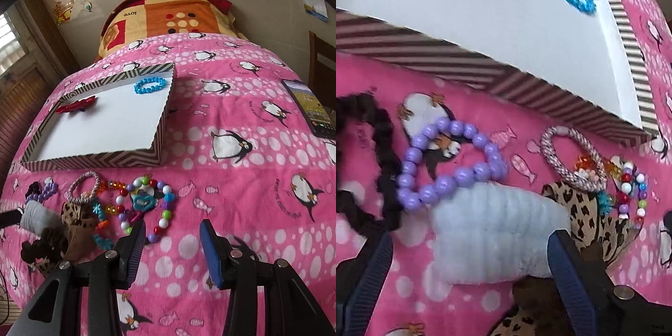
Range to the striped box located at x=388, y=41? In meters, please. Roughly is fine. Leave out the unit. 0.14
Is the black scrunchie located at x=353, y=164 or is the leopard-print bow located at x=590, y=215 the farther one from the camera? leopard-print bow
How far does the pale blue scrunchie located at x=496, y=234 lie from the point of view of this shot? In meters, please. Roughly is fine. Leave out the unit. 0.13
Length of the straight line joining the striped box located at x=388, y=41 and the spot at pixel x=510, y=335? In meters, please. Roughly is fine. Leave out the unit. 0.18
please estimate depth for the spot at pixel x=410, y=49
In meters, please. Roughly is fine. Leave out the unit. 0.14
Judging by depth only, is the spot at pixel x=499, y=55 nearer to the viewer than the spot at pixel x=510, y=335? no
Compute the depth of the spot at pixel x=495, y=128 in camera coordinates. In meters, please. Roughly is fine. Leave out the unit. 0.19
